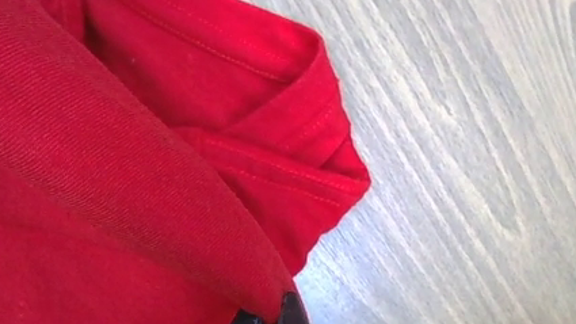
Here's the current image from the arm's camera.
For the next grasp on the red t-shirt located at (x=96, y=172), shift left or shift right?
Left, that's it.

